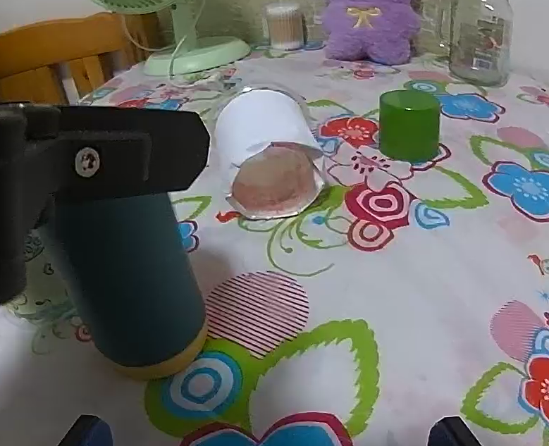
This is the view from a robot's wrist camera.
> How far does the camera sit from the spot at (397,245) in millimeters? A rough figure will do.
253mm
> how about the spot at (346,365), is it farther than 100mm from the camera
Yes
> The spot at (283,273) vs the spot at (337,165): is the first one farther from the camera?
No
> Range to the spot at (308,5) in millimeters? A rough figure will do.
662mm
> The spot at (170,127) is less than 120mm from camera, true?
Yes
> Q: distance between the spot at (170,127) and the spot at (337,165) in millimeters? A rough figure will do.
257mm
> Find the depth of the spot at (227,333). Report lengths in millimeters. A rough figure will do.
211mm
